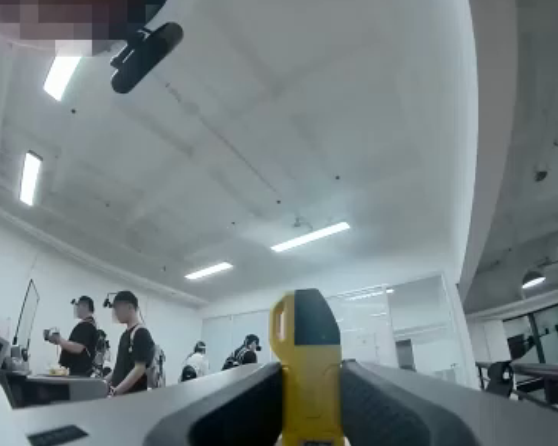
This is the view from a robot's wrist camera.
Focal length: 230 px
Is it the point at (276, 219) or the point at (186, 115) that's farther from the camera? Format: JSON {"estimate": "point at (276, 219)"}
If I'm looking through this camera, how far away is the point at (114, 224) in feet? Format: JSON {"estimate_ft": 16.4}
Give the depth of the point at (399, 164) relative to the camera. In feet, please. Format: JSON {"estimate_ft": 10.7}
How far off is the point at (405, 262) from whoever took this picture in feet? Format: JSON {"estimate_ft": 11.6}
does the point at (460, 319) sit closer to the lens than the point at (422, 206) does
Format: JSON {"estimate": true}
